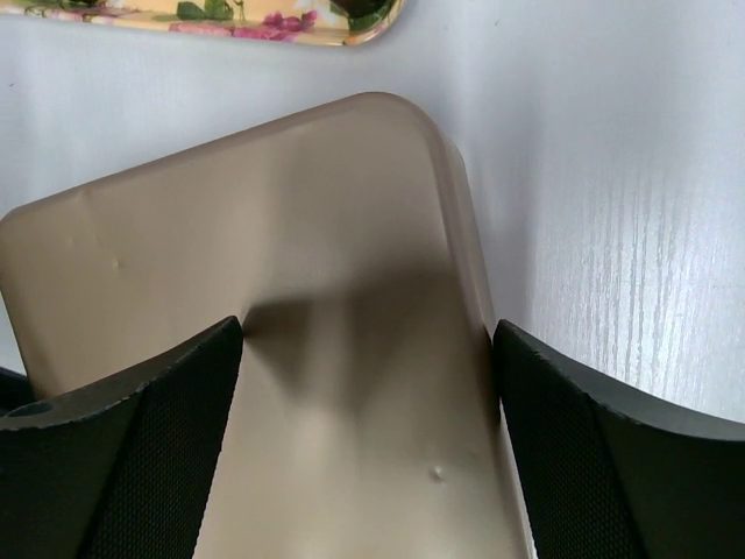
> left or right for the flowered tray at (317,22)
Left.
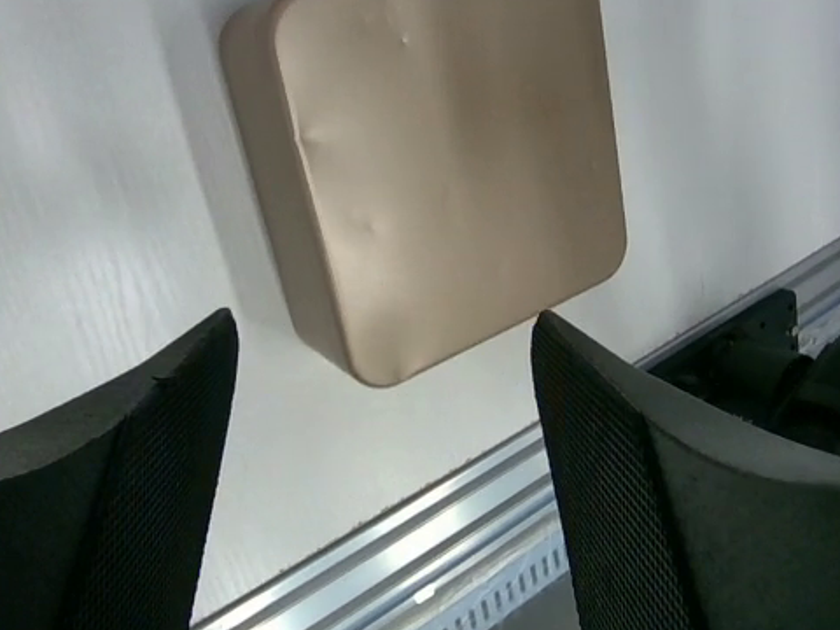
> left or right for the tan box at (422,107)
Right.
